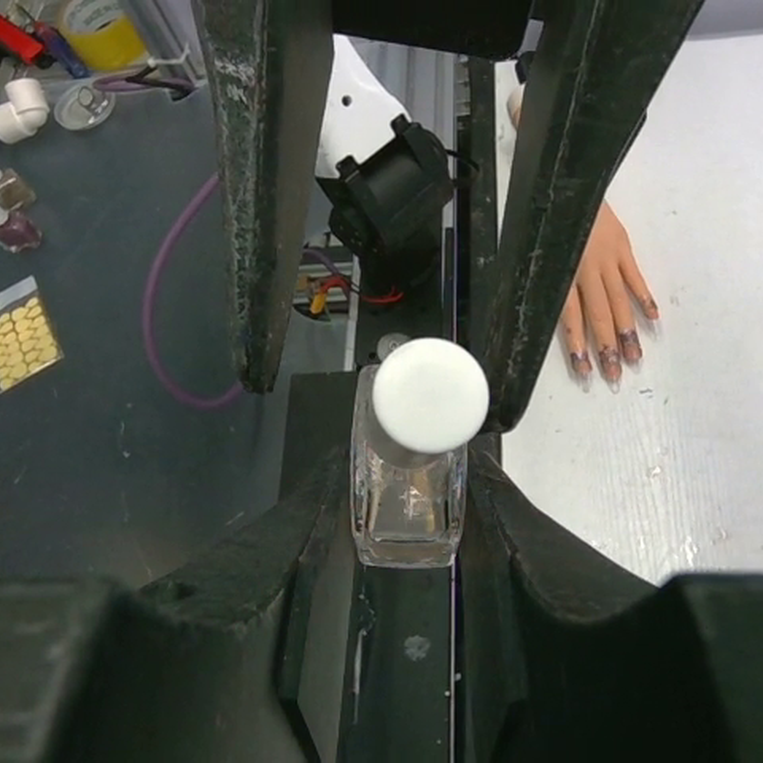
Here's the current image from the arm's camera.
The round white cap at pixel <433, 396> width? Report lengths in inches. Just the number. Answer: 0.6
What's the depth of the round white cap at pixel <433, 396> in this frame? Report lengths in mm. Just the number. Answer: 92
